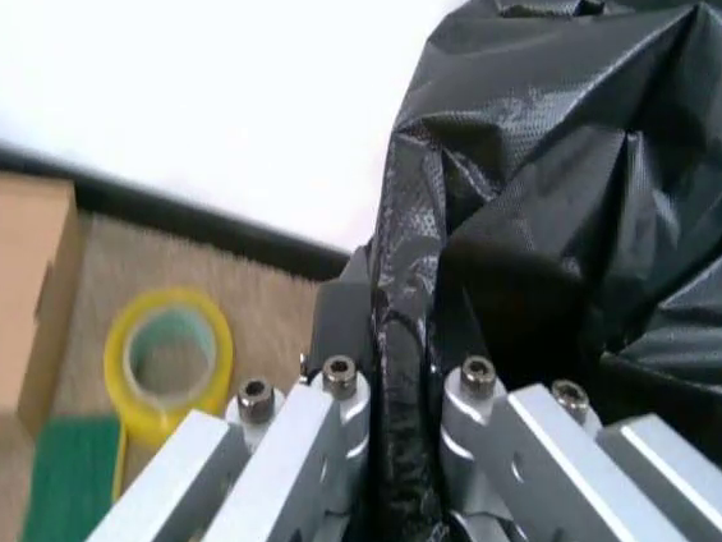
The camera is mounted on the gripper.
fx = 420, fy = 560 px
* **the bag located at column 404, row 347 z distance from camera:** 9.6 cm
* **measured distance the bag located at column 404, row 347 to the yellow tape roll located at column 169, row 353:** 41.3 cm
* **dist the surface at column 4, row 225 to the surface at column 675, row 221:** 52.4 cm
* **the surface at column 4, row 295 camera depth:** 36.6 cm
* **the surface at column 4, row 225 distance from viewpoint:** 39.6 cm
